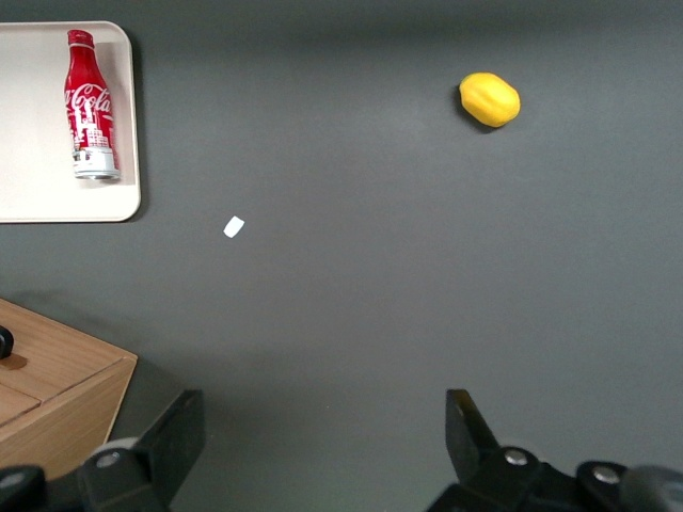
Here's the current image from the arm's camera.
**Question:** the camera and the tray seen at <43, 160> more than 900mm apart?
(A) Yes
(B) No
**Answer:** (B)

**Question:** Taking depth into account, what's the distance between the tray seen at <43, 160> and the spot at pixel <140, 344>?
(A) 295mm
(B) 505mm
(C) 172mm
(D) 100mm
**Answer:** (A)

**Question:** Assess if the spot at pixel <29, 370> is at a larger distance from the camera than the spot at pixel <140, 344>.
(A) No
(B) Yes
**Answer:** (A)

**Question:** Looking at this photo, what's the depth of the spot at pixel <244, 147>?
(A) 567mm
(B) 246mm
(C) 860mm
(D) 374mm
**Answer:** (A)

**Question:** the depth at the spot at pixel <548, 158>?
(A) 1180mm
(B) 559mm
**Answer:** (B)

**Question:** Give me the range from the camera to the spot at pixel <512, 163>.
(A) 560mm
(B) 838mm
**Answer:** (A)

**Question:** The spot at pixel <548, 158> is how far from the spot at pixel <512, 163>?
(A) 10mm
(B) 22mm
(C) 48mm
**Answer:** (C)

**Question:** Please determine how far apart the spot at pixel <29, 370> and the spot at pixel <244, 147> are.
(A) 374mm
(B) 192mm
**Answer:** (A)

